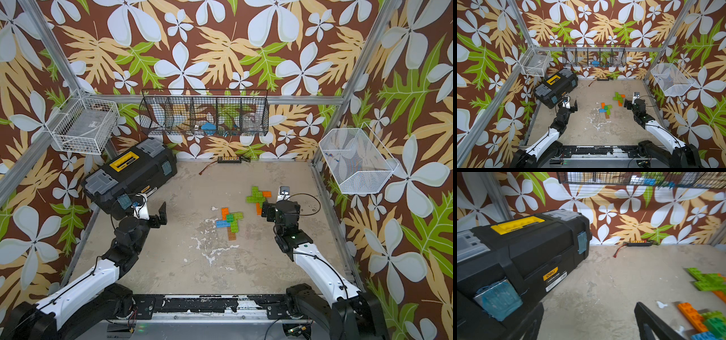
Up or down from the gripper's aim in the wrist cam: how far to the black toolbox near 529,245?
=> 1.4 centimeters up.
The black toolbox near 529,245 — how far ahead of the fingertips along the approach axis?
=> 12.8 centimeters.
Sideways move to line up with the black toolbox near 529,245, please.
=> 13.0 centimeters left.
